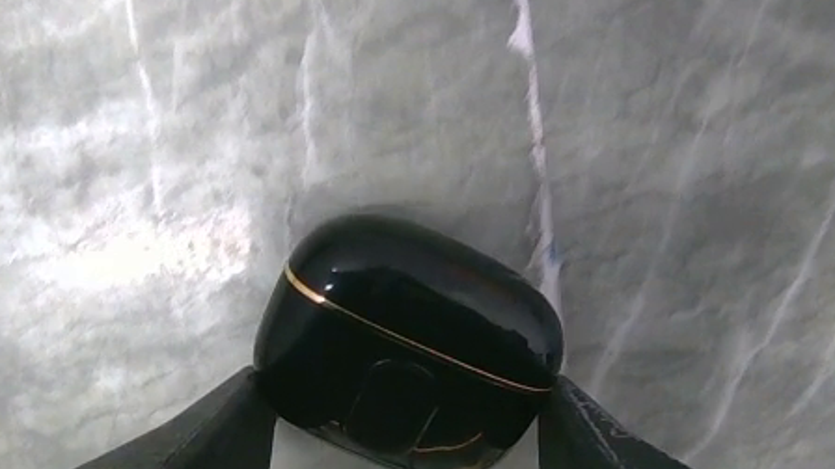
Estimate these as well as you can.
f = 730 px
Range to the black charging case @ (410, 350)? Roughly is fine. Reply in plain English. Roughly 13 centimeters.
